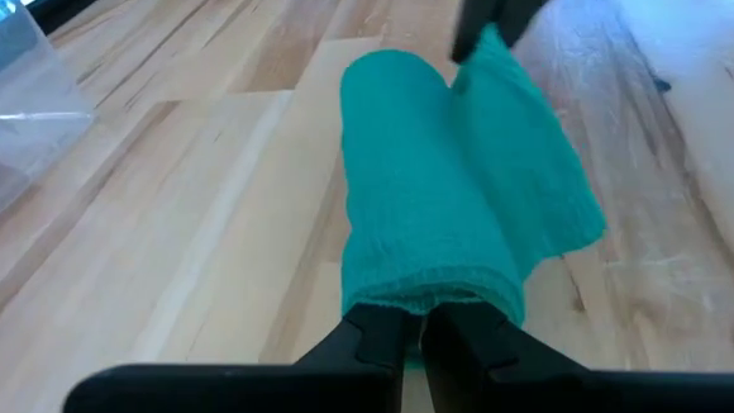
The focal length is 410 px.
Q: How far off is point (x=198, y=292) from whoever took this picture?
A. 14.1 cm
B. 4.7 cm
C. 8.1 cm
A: A
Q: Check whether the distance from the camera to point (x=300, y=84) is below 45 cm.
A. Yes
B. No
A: A
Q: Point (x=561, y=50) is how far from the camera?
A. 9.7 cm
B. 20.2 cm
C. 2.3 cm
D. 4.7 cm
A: B
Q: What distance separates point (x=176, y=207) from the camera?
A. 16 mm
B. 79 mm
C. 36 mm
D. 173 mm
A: D
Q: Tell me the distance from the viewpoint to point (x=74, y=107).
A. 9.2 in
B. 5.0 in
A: A
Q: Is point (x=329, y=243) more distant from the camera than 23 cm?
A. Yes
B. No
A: B
